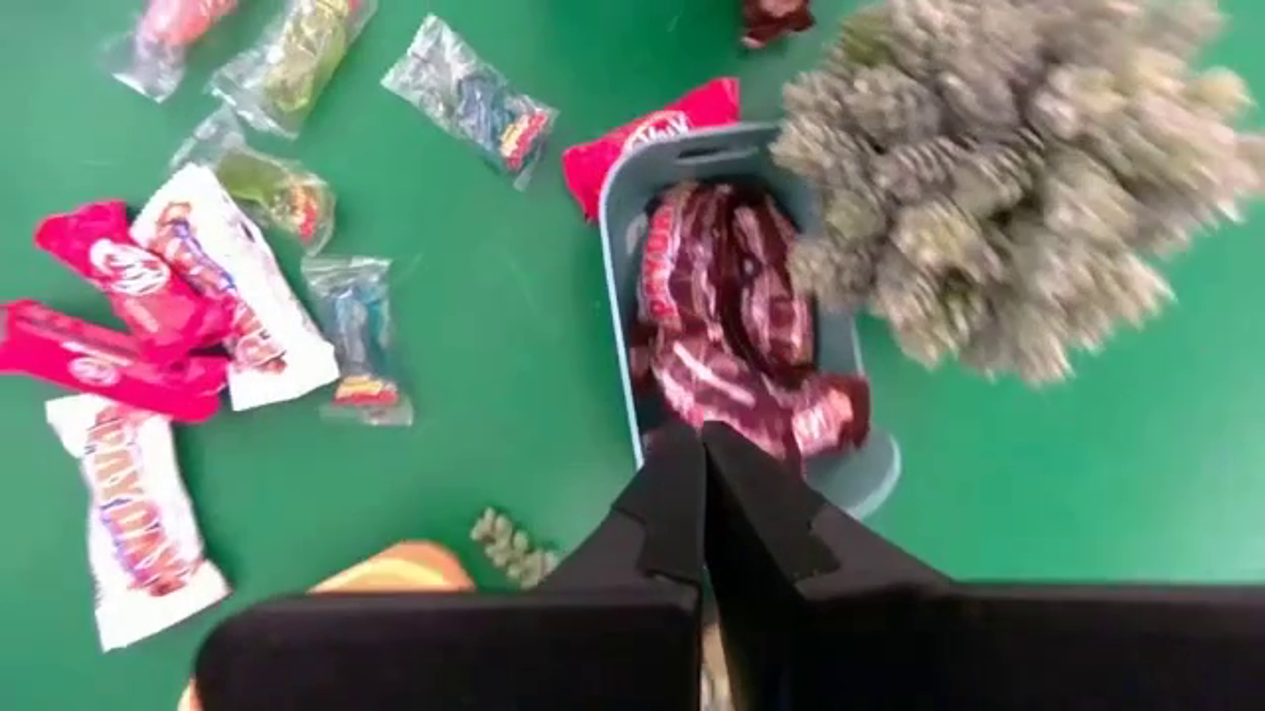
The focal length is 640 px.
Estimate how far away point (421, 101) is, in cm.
28.1
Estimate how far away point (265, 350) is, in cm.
25.6
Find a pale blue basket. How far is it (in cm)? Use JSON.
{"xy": [718, 155], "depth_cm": 26.0}
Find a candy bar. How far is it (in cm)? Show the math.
Location: (161, 583)
Opposite edges: (114, 404), (167, 627)
Size in the image = √((167 - 114)² + (627 - 404)²) = 229 px
Real size ≈ 9.4 cm
Depth = focal length × real size / size in the image = 640 × 9.4 / 229 = 26.3 cm
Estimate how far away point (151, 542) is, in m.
0.255
